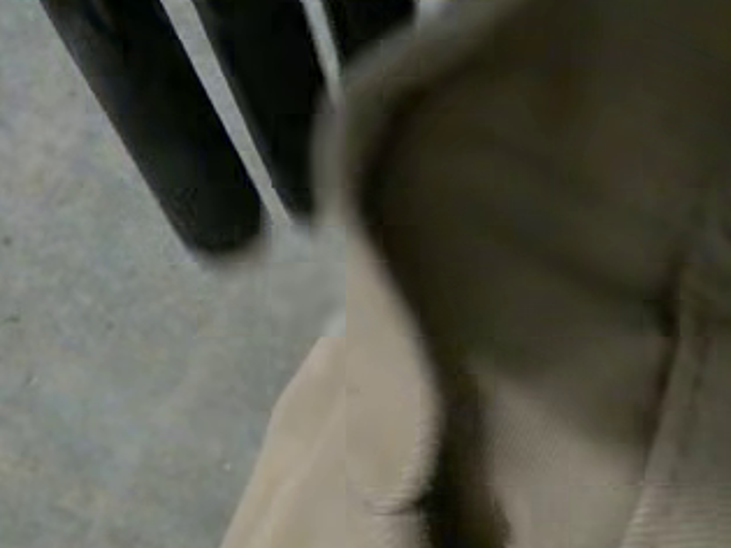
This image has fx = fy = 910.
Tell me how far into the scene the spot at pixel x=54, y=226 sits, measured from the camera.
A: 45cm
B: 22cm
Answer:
A
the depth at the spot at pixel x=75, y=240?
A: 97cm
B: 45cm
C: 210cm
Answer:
B
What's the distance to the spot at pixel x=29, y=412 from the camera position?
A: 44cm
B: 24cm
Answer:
A
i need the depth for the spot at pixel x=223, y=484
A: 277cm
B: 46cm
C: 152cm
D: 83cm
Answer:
B
